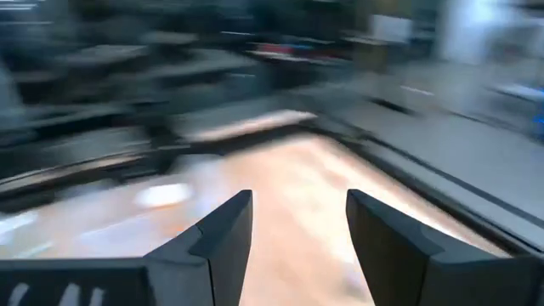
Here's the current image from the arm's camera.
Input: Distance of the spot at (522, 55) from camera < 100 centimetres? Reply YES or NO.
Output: NO.
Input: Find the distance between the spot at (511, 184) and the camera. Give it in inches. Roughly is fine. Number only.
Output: 70
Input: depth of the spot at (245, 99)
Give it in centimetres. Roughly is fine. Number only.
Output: 353
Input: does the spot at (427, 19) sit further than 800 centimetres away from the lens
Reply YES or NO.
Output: NO.
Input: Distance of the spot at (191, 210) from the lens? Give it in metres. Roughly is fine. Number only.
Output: 0.46
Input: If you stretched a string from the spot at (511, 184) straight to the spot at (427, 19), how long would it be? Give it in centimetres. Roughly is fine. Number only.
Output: 283
